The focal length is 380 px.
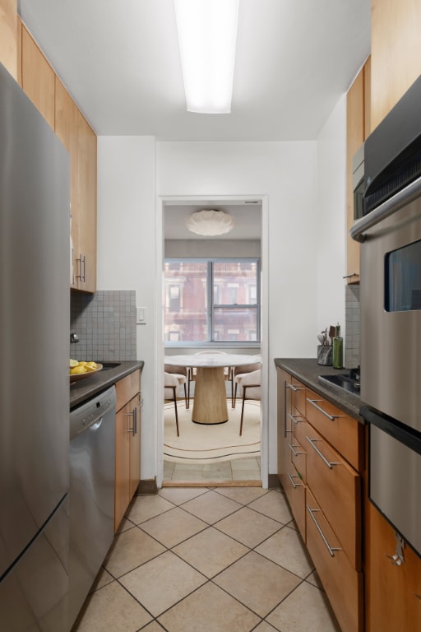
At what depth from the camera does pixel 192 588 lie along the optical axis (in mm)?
1667

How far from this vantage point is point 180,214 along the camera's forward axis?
5.12 metres

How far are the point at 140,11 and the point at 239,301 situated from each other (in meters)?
4.89

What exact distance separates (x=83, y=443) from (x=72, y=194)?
4.72ft

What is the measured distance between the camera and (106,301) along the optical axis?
268 centimetres

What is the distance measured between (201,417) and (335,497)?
3.00m

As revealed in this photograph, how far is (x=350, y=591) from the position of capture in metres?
1.19

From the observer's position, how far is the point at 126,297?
2678 mm

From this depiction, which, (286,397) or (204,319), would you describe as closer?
(286,397)

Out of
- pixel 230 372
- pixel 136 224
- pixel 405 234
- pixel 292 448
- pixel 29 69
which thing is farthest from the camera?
pixel 230 372

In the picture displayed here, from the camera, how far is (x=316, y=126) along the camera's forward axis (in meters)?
2.54

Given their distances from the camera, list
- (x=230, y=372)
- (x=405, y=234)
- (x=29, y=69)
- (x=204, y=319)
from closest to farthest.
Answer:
(x=405, y=234) < (x=29, y=69) < (x=230, y=372) < (x=204, y=319)

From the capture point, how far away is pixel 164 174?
2732mm

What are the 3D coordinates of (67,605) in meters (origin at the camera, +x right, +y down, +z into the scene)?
(-0.40, 0.82, 1.06)

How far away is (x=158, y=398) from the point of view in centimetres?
273

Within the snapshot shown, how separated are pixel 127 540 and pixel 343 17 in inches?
107

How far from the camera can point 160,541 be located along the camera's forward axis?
203 centimetres

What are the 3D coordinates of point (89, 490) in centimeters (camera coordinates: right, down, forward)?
(-48, 69, 149)

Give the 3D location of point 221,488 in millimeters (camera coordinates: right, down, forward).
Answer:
(79, 1229, 2680)

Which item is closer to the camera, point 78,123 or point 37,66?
point 37,66

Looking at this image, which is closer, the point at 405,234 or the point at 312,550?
the point at 405,234

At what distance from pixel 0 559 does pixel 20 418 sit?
25cm

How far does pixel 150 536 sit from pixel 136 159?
242cm
